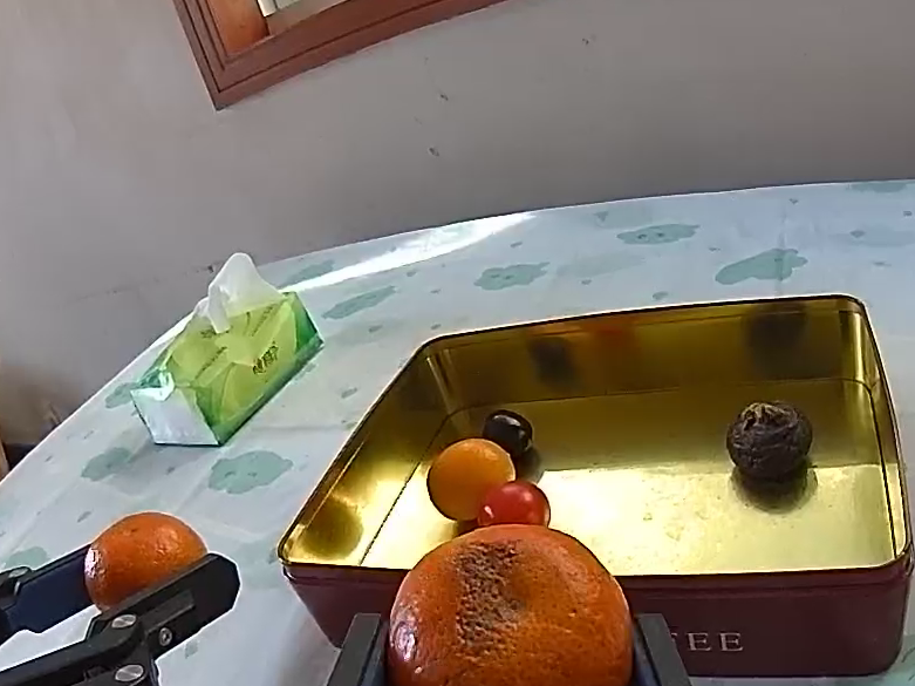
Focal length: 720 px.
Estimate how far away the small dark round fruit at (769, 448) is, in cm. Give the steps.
True size ≈ 3.4 cm
Opposite edges: (769, 402), (769, 482)
Size in the image = 482 - 402 = 80 px
Distance from the camera = focal length · true size / size in the image = 720 · 3.4 / 80 = 30.6 cm
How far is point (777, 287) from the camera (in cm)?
43.6
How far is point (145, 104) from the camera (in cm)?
96.3
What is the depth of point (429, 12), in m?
0.70
